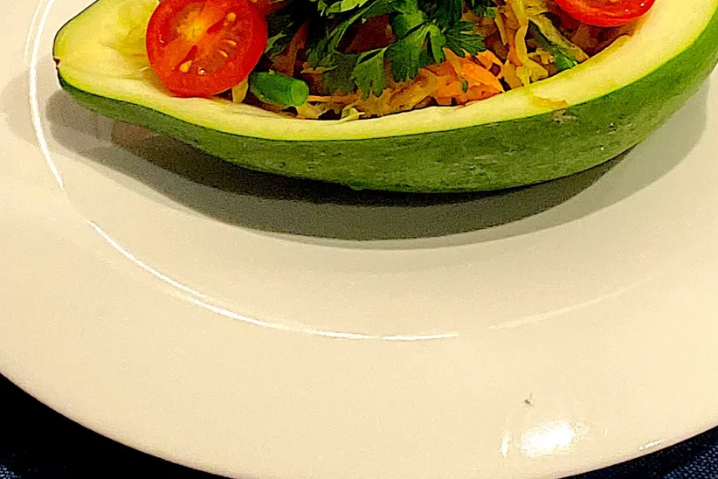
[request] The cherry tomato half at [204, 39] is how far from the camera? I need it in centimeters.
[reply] 49.5 cm
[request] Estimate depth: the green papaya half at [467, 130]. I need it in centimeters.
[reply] 46.6 cm
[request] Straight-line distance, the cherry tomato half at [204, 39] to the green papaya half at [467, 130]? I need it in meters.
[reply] 0.080 m
